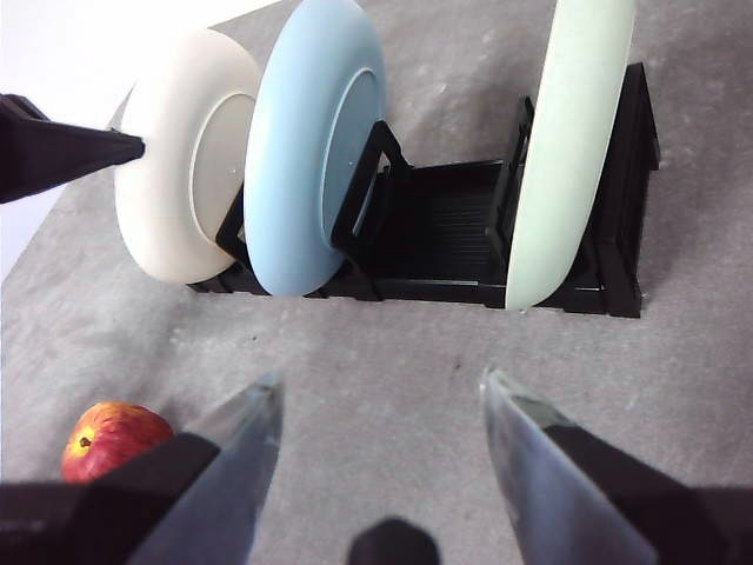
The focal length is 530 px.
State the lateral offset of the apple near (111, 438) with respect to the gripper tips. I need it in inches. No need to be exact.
8 in left
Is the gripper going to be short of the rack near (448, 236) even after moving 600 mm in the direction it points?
no
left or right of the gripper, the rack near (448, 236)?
right
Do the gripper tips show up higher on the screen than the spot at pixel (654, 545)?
yes
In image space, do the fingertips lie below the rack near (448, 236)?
yes
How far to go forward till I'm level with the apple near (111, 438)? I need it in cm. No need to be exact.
20 cm
